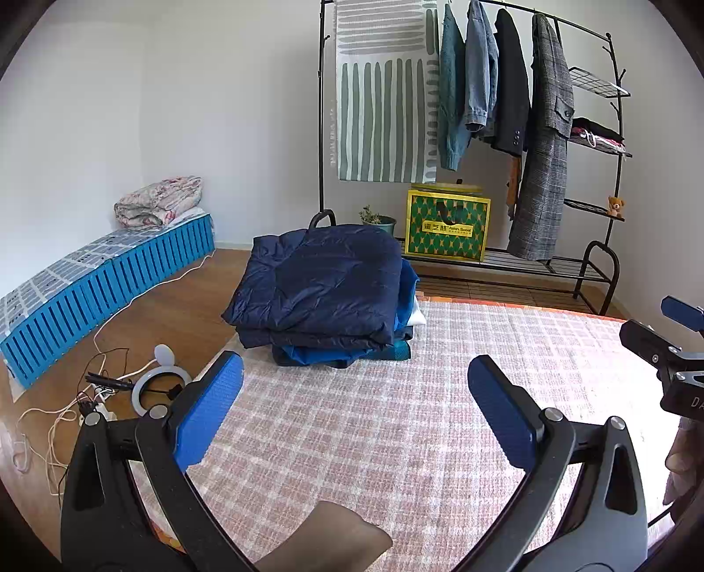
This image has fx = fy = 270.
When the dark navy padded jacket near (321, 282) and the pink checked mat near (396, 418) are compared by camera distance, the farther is the dark navy padded jacket.
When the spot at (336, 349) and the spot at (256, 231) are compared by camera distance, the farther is the spot at (256, 231).
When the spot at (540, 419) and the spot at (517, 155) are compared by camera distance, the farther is the spot at (517, 155).
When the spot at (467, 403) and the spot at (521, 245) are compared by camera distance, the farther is the spot at (521, 245).
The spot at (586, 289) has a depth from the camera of 1190 millimeters.
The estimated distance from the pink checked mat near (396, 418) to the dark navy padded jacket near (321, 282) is 241 millimeters.
